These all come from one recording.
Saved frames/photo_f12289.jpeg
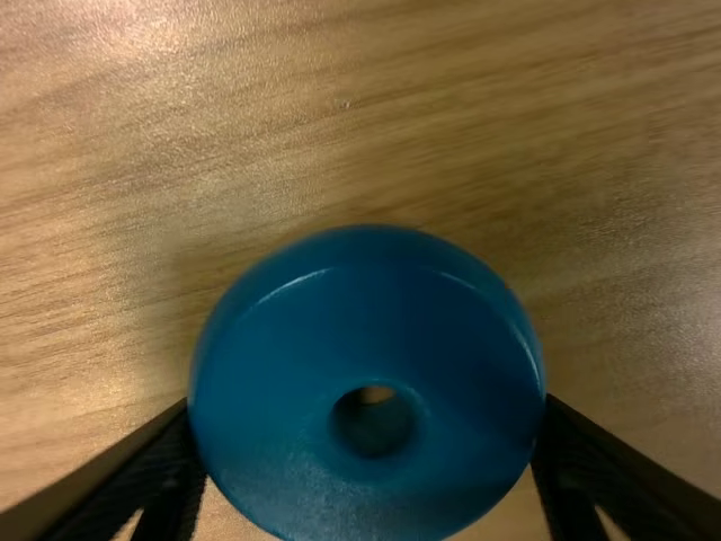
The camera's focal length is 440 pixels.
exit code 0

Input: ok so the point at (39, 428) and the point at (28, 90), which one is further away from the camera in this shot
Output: The point at (39, 428).
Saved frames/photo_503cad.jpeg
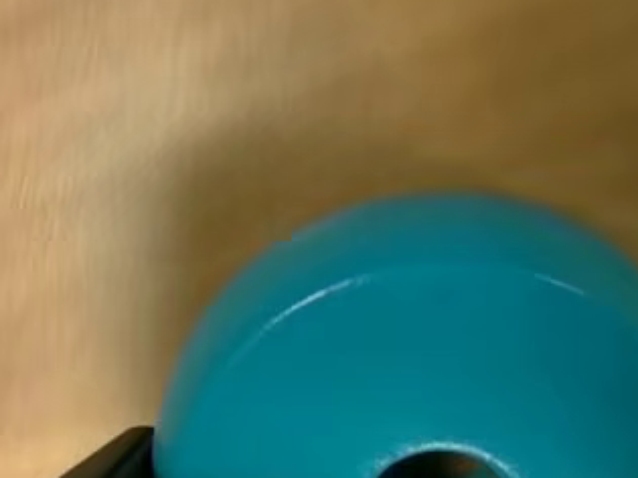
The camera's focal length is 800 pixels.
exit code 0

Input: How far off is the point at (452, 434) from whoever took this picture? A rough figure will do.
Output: Around 78 mm.
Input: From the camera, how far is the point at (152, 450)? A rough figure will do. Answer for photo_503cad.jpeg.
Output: Around 83 mm.
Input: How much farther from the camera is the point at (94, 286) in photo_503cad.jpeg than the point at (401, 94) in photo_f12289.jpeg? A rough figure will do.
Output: 23 mm.
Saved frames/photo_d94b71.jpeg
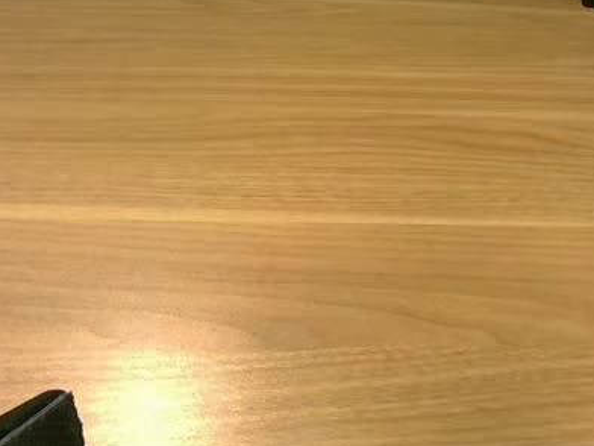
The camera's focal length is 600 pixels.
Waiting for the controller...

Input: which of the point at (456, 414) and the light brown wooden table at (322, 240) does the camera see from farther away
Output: The light brown wooden table at (322, 240).
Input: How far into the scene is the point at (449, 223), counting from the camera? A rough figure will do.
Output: Around 312 mm.
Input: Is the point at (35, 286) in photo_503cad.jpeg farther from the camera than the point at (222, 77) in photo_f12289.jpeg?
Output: Yes.
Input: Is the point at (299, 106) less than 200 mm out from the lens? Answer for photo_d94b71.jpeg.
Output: No.
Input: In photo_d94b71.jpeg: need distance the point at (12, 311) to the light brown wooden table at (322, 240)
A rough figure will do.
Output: Around 143 mm.
